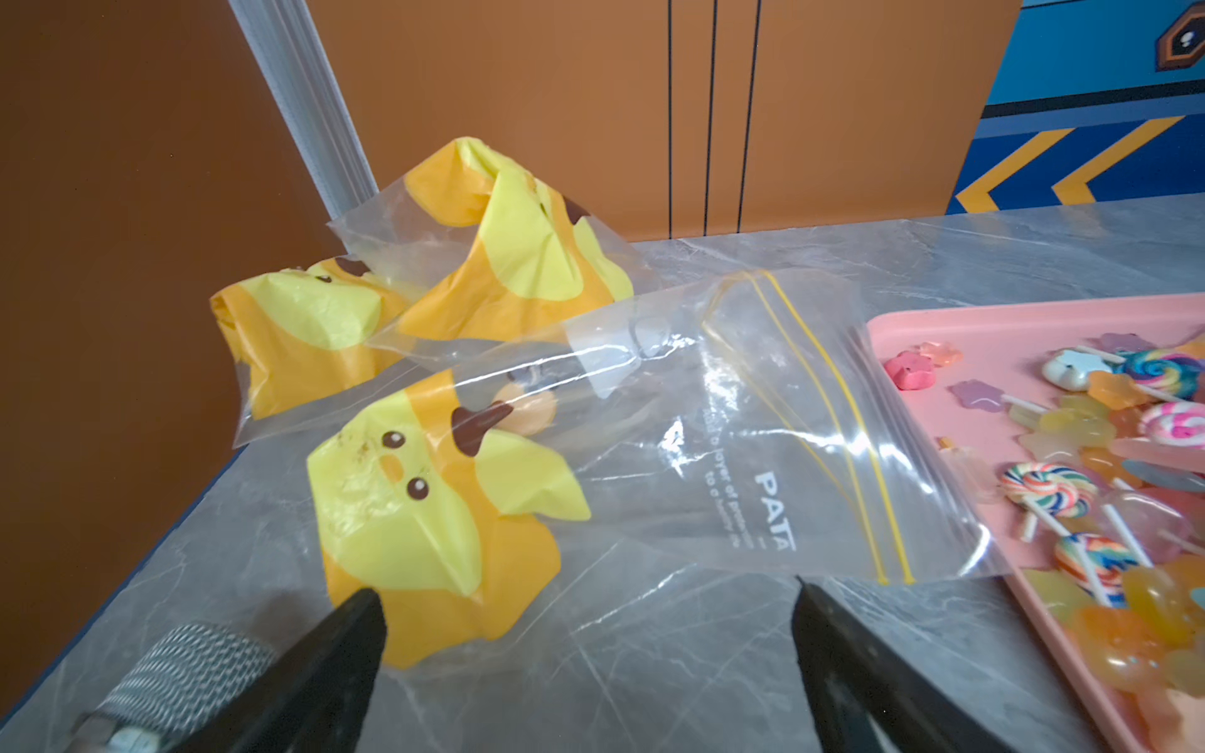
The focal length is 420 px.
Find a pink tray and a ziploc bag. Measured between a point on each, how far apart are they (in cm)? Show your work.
Pink tray: at (1001, 338), depth ≈ 25.9 cm
Ziploc bag: at (696, 421), depth ≈ 12.5 cm
Difference in the image plane ≈ 22.5 cm
Depth difference = 25.9 - 12.5 = 13.4 cm
Total distance = √(difference in the image plane² + depth difference²) = √(22.5² + 13.4²) = 26.2 cm
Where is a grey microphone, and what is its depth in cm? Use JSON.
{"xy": [203, 662], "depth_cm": 13.6}
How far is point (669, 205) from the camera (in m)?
0.451
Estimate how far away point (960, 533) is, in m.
0.101
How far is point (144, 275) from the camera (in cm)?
27.3
